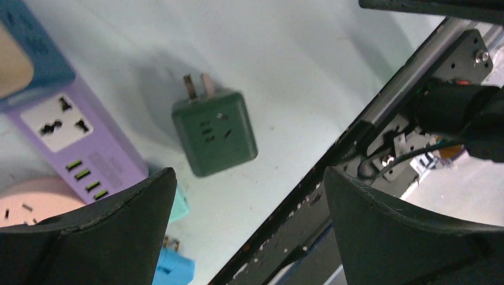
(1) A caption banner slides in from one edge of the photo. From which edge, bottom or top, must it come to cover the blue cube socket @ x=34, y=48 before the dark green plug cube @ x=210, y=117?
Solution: Top.
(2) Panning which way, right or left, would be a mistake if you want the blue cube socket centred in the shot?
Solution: Right.
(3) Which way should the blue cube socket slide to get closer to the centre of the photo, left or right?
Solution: Right.
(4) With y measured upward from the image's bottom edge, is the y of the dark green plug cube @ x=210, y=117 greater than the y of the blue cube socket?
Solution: No.
